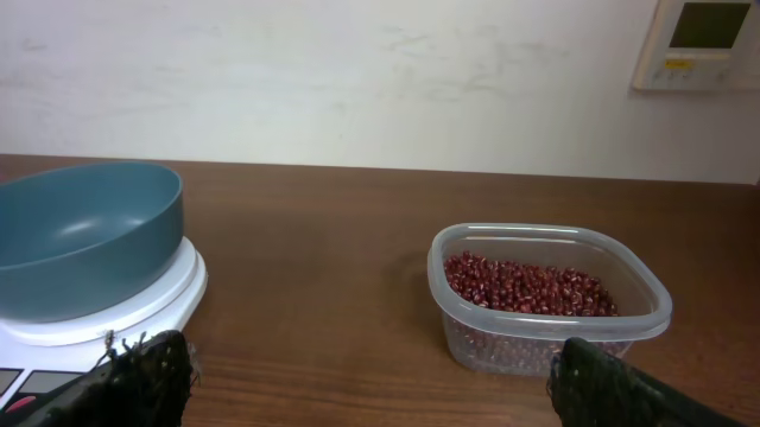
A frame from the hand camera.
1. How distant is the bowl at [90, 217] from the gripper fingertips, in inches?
Close to 15.1 inches.
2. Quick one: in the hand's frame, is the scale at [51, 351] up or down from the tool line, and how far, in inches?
It's 5.2 inches down in the gripper's frame.
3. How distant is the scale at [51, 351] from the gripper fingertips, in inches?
Close to 11.7 inches.
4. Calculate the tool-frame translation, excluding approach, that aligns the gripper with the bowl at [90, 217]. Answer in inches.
The gripper should go 10.8 inches left and 3.3 inches down.
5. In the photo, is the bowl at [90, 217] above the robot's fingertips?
Yes.
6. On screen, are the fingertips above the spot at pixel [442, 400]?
Yes.
